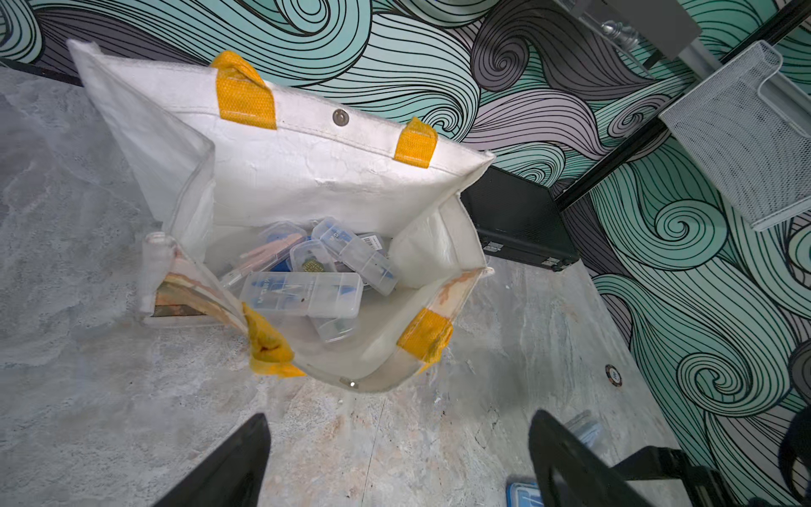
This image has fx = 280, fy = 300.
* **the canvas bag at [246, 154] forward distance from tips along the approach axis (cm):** 18.1
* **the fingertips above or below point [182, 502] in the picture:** above
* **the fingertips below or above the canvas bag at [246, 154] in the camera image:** below
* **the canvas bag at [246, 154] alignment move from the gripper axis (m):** left by 0.126, up by 0.055
